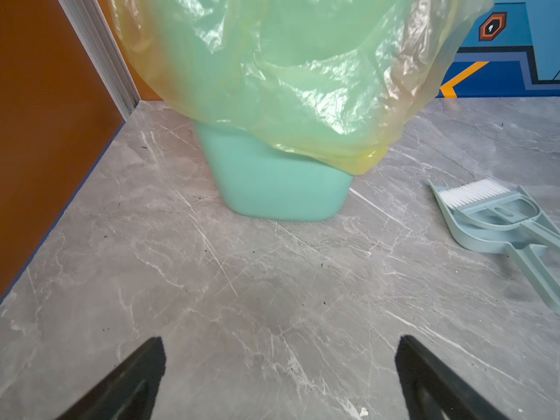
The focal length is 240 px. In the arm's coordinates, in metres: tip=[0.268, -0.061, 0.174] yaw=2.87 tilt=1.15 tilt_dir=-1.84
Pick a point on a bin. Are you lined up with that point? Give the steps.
Bin: at (280, 186)
Where the gripper would land, going straight down: (278, 393)
Gap right in the image ≈ 0.001 m
Gap up in the image ≈ 0.174 m
Image right, in the arm's axes = (cos(yaw), sin(yaw)) = (cos(2.87), sin(2.87)) = (-0.963, 0.268)
Image up, in the arm's axes = (-sin(yaw), cos(yaw)) = (-0.268, -0.963)
Move = gap right · image right + gap up · image up = 0.001 · (-0.963, 0.268) + 0.174 · (-0.268, -0.963) = (-0.048, -0.167) m
Goal = tip + move = (0.268, -0.061) + (-0.048, -0.167) = (0.220, -0.228) m
Length of the move = √((-0.048)² + (-0.167)²) = 0.174 m
Lined up (within 0.02 m)? 0.174 ≥ 0.02, so no
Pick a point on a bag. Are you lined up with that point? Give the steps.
Bag: at (317, 93)
Where the gripper would land, going straight down: (278, 393)
Gap right in the image ≈ 0.025 m
Gap up in the image ≈ 0.138 m
Image right, in the arm's axes = (cos(yaw), sin(yaw)) = (cos(2.87), sin(2.87)) = (-0.963, 0.268)
Image up, in the arm's axes = (-sin(yaw), cos(yaw)) = (-0.268, -0.963)
Move = gap right · image right + gap up · image up = 0.025 · (-0.963, 0.268) + 0.138 · (-0.268, -0.963) = (-0.061, -0.126) m
Goal = tip + move = (0.268, -0.061) + (-0.061, -0.126) = (0.207, -0.187) m
Length of the move = √((-0.061)² + (-0.126)²) = 0.140 m
Lined up (within 0.02 m)? 0.140 ≥ 0.02, so no
